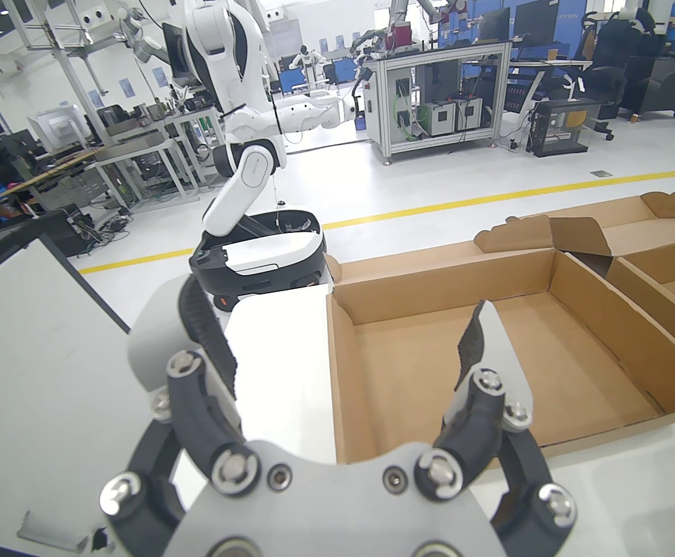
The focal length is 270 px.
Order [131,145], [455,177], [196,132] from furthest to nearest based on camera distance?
[196,132] > [131,145] > [455,177]

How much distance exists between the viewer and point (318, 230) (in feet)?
5.046

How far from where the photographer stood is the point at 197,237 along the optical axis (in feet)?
7.913

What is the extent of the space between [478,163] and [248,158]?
231.2 cm

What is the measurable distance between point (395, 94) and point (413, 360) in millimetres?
3070

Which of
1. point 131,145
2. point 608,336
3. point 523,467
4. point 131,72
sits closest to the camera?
point 523,467

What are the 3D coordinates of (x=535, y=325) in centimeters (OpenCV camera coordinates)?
(25.6, 6.0, 34.1)

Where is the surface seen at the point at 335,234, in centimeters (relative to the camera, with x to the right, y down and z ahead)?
(-1.6, -32.1, 203.2)

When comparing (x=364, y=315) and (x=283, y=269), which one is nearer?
(x=364, y=315)

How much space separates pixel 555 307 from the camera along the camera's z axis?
0.357m

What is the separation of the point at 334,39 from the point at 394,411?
19.105 ft

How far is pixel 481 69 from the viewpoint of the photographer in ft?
9.431

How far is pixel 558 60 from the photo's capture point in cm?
234.1

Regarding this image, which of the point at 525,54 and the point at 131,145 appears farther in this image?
the point at 131,145

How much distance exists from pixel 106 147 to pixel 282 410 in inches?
164.66

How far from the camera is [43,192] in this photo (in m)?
2.694

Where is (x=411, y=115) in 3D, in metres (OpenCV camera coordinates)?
(0.777, -1.713, 2.870)

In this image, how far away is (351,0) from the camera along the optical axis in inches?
164.98

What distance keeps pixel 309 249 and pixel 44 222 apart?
2.900 m

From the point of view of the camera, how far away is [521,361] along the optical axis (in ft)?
1.008

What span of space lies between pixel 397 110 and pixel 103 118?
3.780 metres

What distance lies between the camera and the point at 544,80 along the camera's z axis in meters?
2.661

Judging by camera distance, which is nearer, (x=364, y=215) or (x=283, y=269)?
(x=283, y=269)
